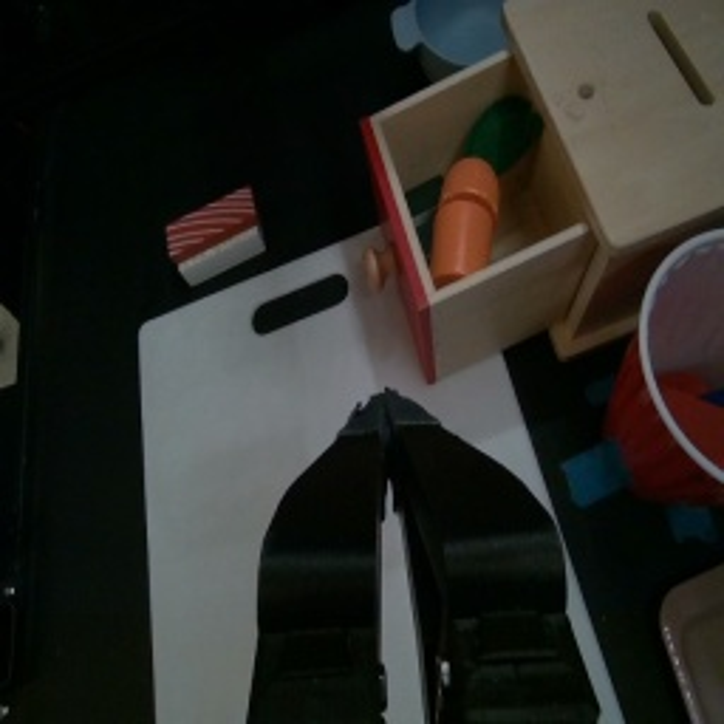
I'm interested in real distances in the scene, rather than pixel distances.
[INFO] the point at 660,425 to the point at 617,219 straight line: 0.08 metres.
[INFO] deeper of the point at 9,366 and the point at 617,219: The point at 9,366.
[INFO] camera depth of the point at 691,41: 0.25 metres.
